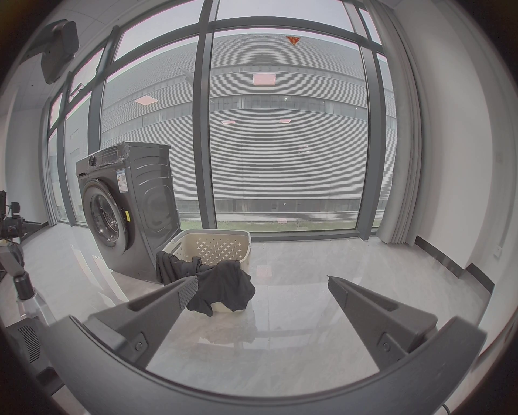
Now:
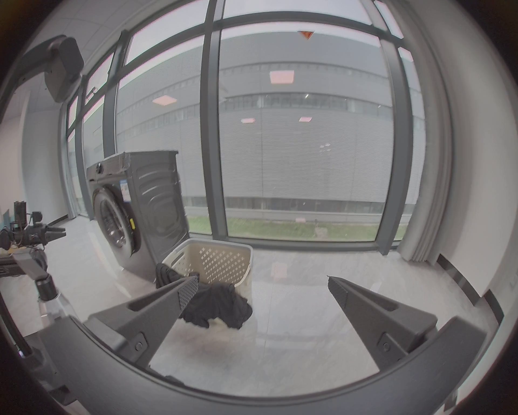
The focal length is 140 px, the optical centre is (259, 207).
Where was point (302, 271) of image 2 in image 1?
[292, 258]
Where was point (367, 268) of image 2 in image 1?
[351, 251]
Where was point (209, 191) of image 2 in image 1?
[200, 188]
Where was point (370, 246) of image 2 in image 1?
[351, 232]
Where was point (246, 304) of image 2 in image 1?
[250, 283]
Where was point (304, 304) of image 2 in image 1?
[299, 285]
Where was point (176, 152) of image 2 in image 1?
[169, 147]
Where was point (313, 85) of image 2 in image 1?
[294, 88]
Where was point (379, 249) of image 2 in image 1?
[360, 235]
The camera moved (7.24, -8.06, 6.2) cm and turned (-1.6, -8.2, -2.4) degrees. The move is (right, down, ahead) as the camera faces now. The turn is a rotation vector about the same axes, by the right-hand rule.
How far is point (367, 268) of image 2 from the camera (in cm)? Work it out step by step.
In image 1: (351, 251)
Lens distortion: too large to triangulate
Estimated depth ≈ 84.6 cm
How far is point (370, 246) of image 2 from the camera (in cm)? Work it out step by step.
In image 1: (351, 232)
Lens distortion: too large to triangulate
Estimated depth ≈ 102.8 cm
